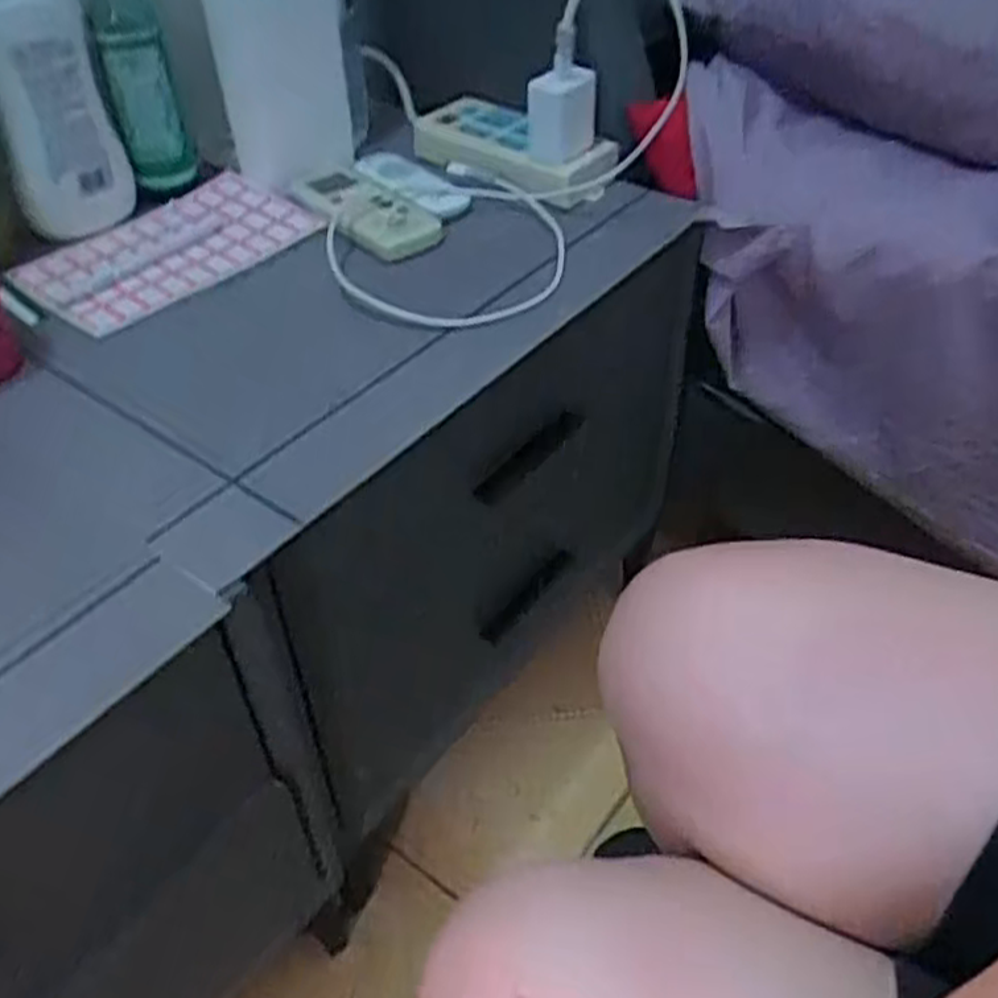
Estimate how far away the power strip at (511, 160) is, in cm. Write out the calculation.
Opposite edges: (416, 117), (598, 178)
Real span ~ 15.9 cm
Span in pixels = sqrt((598 - 416)**2 + (178 - 117)**2) = 192 px
Focal length ~ 930 px
Distance from the camera = focal length * real span / span in pixels = 930 * 15.9 / 192 = 77.0 cm
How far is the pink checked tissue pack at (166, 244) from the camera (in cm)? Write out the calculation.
Opposite edges: (43, 311), (287, 197)
Real span ~ 19.6 cm
Span in pixels = sqrt((287 - 43)**2 + (311 - 197)**2) = 269 px
Distance from the camera = focal length * real span / span in pixels = 930 * 19.6 / 269 = 67.8 cm
